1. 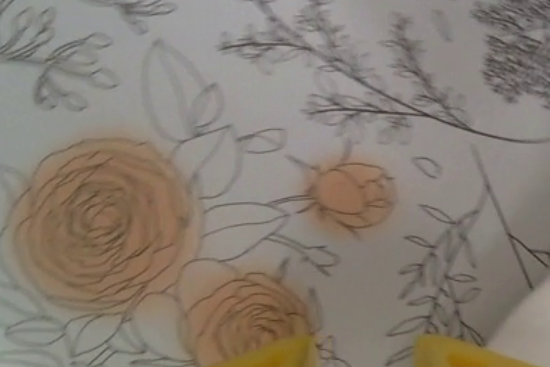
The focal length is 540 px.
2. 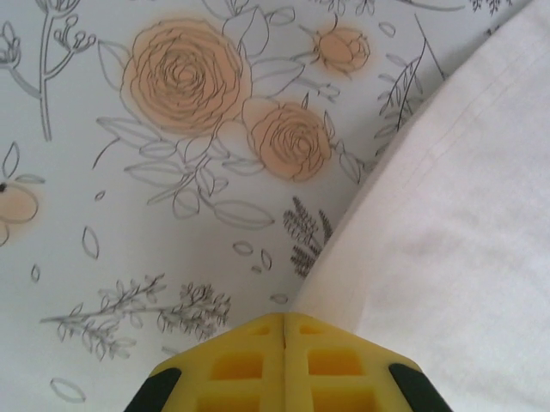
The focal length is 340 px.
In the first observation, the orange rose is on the left.
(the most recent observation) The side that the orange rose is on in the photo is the left.
